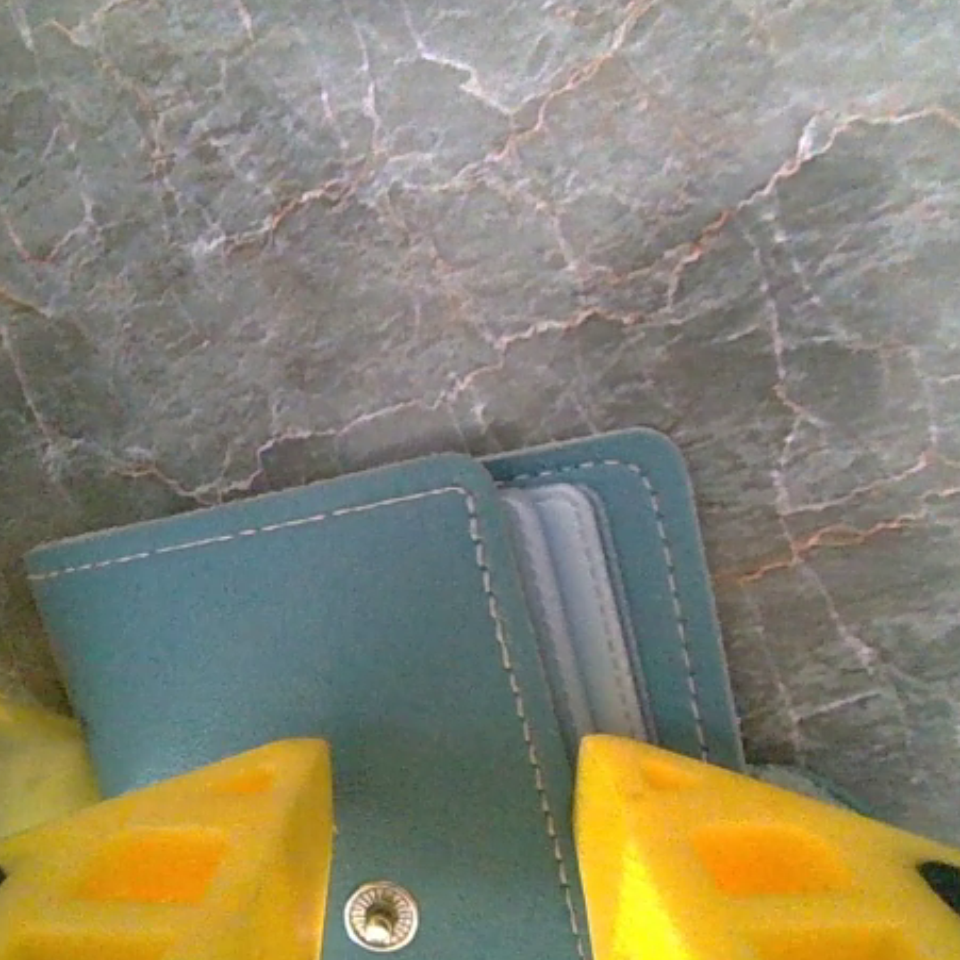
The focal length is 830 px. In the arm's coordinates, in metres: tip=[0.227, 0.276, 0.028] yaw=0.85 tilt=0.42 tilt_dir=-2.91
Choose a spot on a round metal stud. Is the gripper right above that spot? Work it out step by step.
Round metal stud: at (384, 909)
Where the gripper would land: (455, 772)
Offset right in the picture: about -0.008 m
Offset up in the picture: about -0.019 m
Picture right, in the arm's axes = (cos(yaw), sin(yaw)) = (cos(0.85), sin(0.85)) = (0.660, 0.751)
Picture up, in the arm's axes = (-sin(yaw), cos(yaw)) = (-0.751, 0.660)
Move = offset right * picture right + offset up * picture up = -0.008 * (0.660, 0.751) + (-0.019) * (-0.751, 0.660) = (0.009, -0.019) m
New position = tip + move = (0.227, 0.276) + (0.009, -0.019) = (0.236, 0.257) m
Distance to move = sqrt(0.009^2 + (-0.019)^2) = 0.021 m
Lined up (within 0.02 m)? 0.021 >= 0.02, so no
